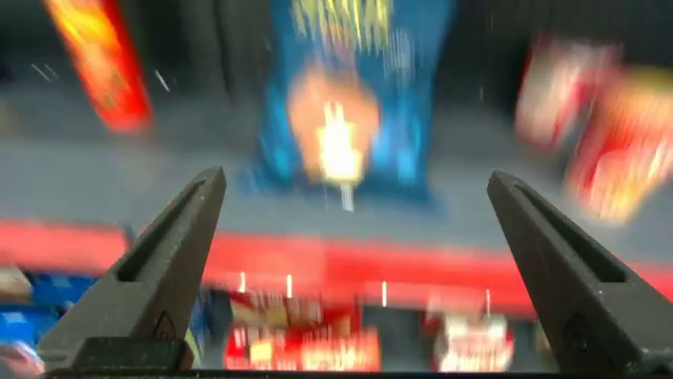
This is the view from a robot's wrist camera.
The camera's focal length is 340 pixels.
### What's the z-distance of point x=414, y=243 from the camera, in cm? Roughly is fine.
31 centimeters

### Estimate depth: the blue snack bag @ x=342, y=105. Answer in cm. Roughly is fine.
30 centimeters

### At what distance from the camera does point x=593, y=327 appear, in cm? Roughly is fine.
7 centimeters

### point x=372, y=111 vs point x=210, y=45, which is further away
Point x=210, y=45

### Compute the depth of point x=410, y=274 in camera coordinates. Answer in cm. Roughly is fine.
30 centimeters

### Depth of point x=632, y=111 from the viewer, in cm? Roughly is fine.
29 centimeters

### How far does point x=278, y=207 lie from the point of view of this shot, in cm? Roughly is fine.
33 centimeters

